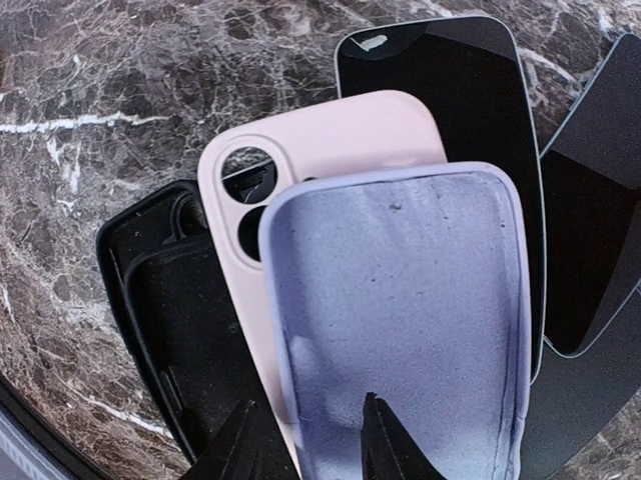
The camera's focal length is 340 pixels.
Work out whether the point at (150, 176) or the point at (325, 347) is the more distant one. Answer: point at (150, 176)
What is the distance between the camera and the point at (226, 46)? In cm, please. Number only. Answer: 13.4
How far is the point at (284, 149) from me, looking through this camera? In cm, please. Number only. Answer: 9.2
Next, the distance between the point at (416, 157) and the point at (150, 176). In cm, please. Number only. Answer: 11.7
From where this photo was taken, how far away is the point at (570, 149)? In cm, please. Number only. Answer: 10.6
